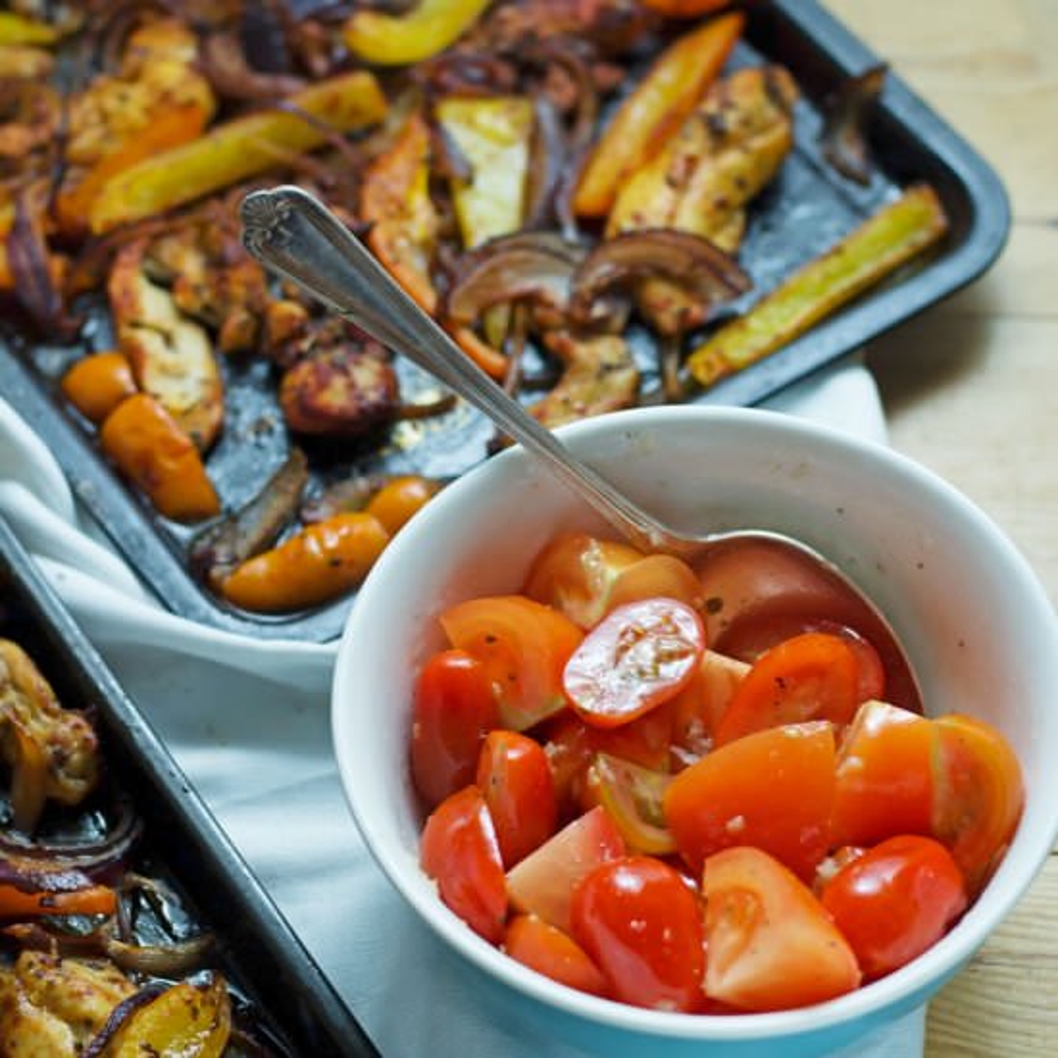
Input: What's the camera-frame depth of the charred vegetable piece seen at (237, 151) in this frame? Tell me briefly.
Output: That's 0.709 m.
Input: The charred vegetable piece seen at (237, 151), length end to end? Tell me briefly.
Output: Somewhere around 0.085 m.
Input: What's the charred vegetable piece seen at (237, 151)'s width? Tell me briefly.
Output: Best guess: 0.015 m.
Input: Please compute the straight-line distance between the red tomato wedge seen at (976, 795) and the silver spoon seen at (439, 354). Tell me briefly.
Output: Straight line: 0.140 m.
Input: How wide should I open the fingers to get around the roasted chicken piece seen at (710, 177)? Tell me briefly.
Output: I'd put it at 0.027 m.
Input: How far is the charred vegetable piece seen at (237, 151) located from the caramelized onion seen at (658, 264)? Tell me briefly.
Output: Just about 0.122 m.
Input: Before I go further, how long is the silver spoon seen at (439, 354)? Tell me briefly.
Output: Maybe 0.170 m.
